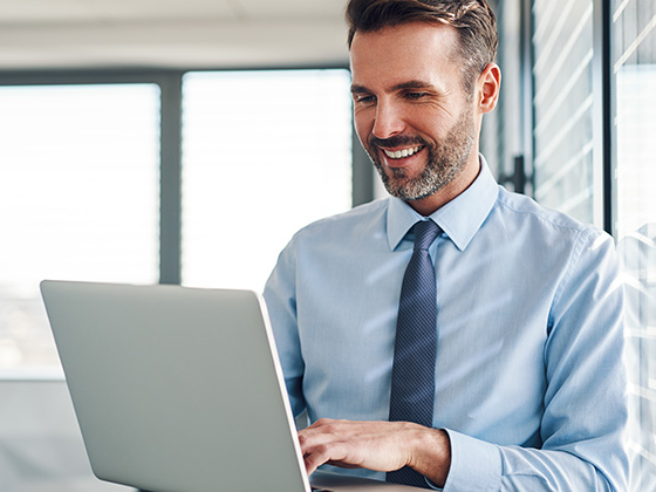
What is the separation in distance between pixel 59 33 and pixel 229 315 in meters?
2.91

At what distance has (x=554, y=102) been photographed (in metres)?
1.60

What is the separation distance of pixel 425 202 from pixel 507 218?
0.12 meters

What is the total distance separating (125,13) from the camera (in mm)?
3005

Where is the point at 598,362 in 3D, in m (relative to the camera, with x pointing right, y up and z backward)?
(0.31, -0.13, -0.87)

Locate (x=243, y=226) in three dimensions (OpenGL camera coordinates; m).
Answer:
(-0.40, 0.09, -3.47)

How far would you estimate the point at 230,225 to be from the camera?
346 centimetres

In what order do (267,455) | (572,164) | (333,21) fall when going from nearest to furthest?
(267,455) < (572,164) < (333,21)

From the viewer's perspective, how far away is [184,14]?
303 cm

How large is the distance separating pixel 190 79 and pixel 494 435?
9.42ft

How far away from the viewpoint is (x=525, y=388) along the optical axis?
93 cm

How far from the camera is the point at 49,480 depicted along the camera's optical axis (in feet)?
10.7

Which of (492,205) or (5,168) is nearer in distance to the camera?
(492,205)

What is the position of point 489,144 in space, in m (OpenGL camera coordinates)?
(0.58, 0.37, -2.72)

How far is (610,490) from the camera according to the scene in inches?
33.2

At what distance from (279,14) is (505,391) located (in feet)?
8.05

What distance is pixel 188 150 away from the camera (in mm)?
3480

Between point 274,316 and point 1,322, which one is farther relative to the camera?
point 1,322

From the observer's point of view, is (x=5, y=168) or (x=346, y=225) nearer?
(x=346, y=225)

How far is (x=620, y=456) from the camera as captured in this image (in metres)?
0.84

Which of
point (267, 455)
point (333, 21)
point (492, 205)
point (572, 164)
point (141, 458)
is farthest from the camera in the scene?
point (333, 21)

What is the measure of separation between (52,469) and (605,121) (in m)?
2.92

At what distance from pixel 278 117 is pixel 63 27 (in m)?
1.02
